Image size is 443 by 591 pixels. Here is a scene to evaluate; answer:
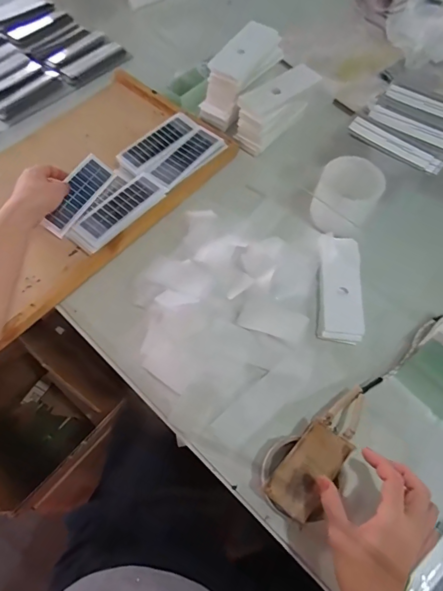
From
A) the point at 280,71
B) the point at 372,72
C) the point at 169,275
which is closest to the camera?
the point at 169,275

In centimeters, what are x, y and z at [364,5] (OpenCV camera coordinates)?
(32.2, -65.2, 88.9)

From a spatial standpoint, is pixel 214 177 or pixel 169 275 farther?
pixel 214 177

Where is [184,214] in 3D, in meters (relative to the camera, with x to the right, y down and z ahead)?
(-0.056, -0.123, 0.596)

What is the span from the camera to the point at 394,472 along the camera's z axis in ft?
1.290

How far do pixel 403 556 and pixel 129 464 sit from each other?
1.392 ft

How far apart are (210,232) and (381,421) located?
33.9cm

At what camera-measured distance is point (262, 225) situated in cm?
61.4

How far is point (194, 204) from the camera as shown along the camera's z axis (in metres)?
0.624

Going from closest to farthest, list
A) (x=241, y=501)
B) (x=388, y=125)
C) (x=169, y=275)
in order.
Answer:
1. (x=241, y=501)
2. (x=169, y=275)
3. (x=388, y=125)

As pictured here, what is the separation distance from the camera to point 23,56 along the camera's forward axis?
0.810 metres

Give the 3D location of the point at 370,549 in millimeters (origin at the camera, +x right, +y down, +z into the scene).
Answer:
(133, 227, 353)

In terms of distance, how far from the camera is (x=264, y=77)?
68.0cm

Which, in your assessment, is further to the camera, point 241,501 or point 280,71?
point 280,71

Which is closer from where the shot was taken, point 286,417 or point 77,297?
point 286,417

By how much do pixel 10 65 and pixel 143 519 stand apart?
2.835 ft

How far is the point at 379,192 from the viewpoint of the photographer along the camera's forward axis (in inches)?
22.01

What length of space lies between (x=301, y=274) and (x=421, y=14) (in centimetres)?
59.8

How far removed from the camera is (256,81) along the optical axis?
670 millimetres

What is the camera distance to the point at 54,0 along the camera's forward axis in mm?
973

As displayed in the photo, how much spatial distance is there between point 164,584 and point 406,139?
26.07 inches

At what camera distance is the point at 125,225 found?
1.923 ft

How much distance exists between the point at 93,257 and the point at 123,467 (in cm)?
34.7
